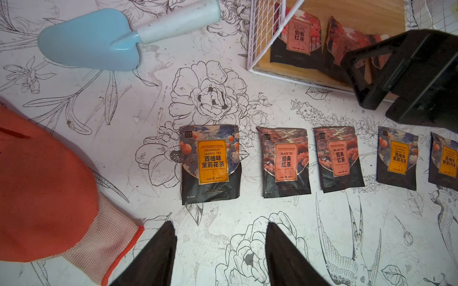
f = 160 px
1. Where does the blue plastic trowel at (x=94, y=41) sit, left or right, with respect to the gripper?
left
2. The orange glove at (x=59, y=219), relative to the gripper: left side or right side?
left
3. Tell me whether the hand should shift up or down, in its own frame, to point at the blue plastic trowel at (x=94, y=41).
up
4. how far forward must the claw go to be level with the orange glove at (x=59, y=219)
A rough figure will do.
5 cm
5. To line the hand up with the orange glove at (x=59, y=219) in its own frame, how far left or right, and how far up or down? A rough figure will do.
16 cm to the left, then 5 cm down
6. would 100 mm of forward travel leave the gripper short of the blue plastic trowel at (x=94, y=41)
yep
